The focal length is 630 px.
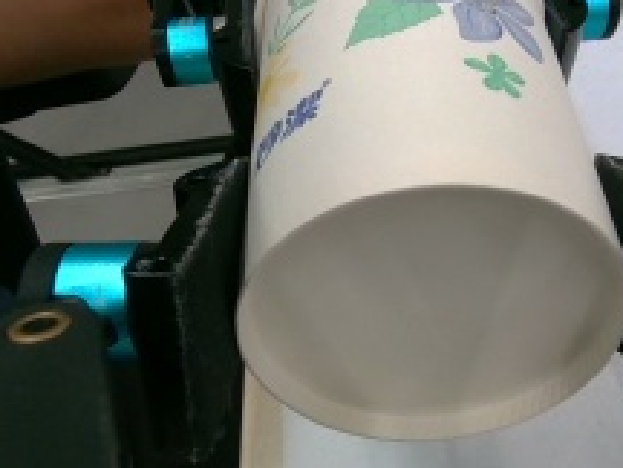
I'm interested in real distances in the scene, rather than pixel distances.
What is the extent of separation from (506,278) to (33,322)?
0.054 m

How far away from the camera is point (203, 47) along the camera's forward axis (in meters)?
0.140

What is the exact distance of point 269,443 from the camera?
0.211m

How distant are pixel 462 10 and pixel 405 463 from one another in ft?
0.492

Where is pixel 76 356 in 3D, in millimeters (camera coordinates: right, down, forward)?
(-23, 12, 65)

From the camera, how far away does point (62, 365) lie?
6.4cm

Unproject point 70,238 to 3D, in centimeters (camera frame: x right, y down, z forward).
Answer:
(-47.3, 0.9, 129.1)

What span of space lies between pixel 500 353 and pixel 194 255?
0.139ft

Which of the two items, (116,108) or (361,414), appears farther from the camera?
(116,108)

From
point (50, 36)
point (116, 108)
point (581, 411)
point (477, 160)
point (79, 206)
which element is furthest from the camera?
point (116, 108)

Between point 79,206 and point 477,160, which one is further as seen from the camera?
point 79,206

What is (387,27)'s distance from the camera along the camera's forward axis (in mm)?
85

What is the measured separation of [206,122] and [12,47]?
1183 mm

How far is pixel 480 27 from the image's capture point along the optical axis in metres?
0.086

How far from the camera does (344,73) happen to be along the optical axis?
0.082 meters

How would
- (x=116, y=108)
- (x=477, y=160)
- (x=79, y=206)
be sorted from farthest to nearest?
1. (x=116, y=108)
2. (x=79, y=206)
3. (x=477, y=160)

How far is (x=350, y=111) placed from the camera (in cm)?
7.7

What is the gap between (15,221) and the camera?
458 mm

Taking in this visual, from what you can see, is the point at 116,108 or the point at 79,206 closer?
the point at 79,206

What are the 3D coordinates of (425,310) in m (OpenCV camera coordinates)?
(0.015, 0.010, 0.079)

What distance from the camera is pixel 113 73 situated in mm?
381

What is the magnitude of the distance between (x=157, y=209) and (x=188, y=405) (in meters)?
1.268

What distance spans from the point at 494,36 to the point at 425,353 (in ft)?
0.148
